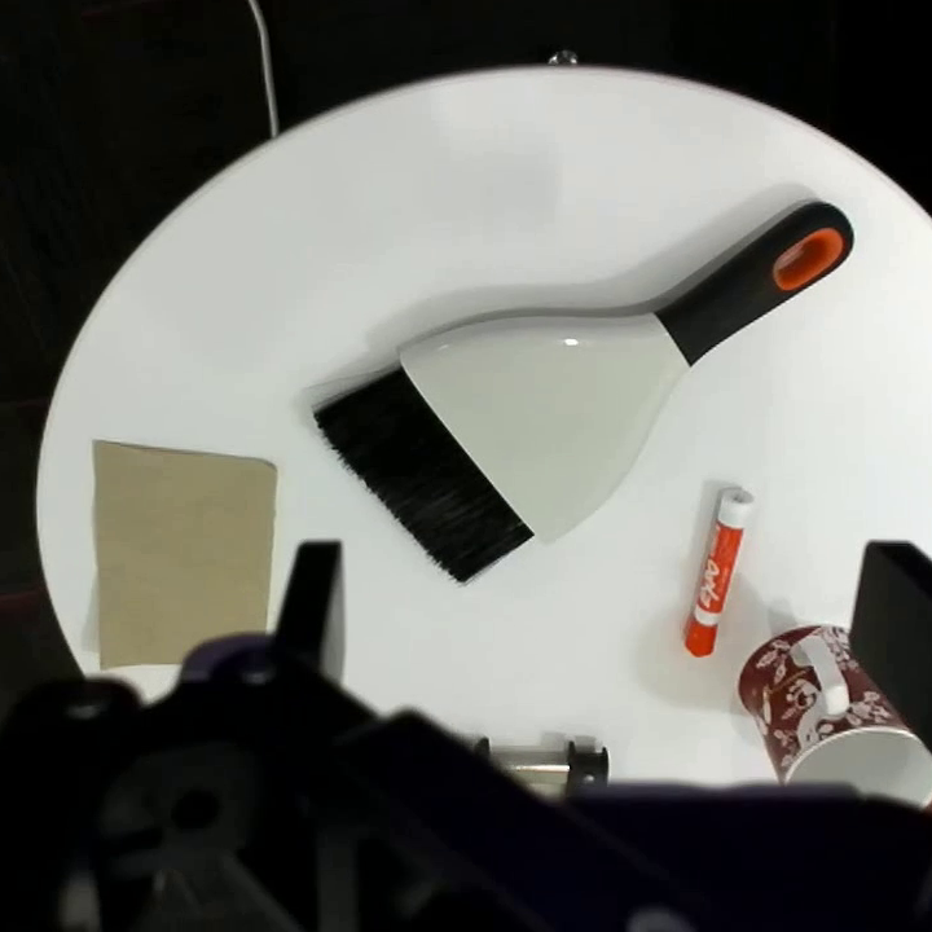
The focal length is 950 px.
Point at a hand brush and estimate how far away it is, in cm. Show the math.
Position in the image: (488, 438)
Edges: (375, 492), (818, 280)
Apparent span = √((818 − 375)² + (492 − 280)²) = 491 px
True span ≈ 25.6 cm
Distance = focal length × true span ÷ apparent span = 950 × 25.6 ÷ 491 = 49.5 cm
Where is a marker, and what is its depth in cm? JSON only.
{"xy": [735, 506], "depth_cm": 55.7}
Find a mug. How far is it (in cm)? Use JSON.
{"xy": [873, 759], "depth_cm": 60.3}
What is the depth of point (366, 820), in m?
0.088
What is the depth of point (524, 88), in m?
0.449
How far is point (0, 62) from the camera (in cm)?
109.0
